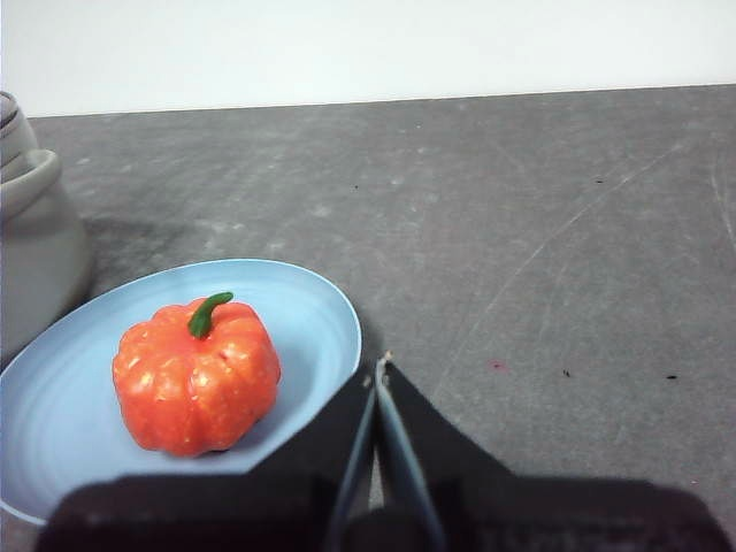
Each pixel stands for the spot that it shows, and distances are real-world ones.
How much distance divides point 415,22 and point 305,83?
0.178 meters

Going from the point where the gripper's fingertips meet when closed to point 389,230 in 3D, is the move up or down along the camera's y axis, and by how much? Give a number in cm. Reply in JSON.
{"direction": "up", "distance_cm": 6.3}

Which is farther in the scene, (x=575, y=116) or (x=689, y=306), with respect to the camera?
(x=575, y=116)

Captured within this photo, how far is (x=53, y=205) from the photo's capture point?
0.313 metres

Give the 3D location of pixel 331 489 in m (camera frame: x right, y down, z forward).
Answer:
(-0.006, 0.029, 0.070)

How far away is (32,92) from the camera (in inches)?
32.84

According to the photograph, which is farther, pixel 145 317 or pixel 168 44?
pixel 168 44

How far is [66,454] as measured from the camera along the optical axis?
26.6 cm

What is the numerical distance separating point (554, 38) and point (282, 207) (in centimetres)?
43.2

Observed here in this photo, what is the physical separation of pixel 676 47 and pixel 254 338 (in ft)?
2.171

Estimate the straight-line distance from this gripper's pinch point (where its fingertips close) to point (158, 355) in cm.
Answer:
14.5

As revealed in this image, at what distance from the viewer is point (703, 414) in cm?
25.2

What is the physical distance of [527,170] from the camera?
50.0 centimetres

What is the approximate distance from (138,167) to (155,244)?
0.207 metres

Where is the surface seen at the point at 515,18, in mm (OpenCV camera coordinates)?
(175, -324, 659)

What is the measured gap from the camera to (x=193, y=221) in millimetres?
481

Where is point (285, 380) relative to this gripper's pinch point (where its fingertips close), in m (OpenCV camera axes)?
(-0.052, 0.035, 0.163)

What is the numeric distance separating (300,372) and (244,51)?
59.5 centimetres

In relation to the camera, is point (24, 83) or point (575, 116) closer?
point (575, 116)

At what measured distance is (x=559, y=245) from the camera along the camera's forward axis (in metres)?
0.387

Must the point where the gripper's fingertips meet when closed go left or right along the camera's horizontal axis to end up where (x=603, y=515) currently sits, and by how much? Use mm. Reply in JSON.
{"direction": "right", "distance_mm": 23}

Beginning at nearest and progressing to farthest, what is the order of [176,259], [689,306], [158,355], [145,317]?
[158,355] → [689,306] → [145,317] → [176,259]

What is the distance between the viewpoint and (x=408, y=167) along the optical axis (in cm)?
53.8

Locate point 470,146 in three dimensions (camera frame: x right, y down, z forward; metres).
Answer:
(0.102, -0.140, 0.566)

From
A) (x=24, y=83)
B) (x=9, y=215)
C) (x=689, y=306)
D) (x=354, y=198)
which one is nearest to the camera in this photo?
(x=9, y=215)

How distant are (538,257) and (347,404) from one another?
30.4 cm

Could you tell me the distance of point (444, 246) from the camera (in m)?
0.402
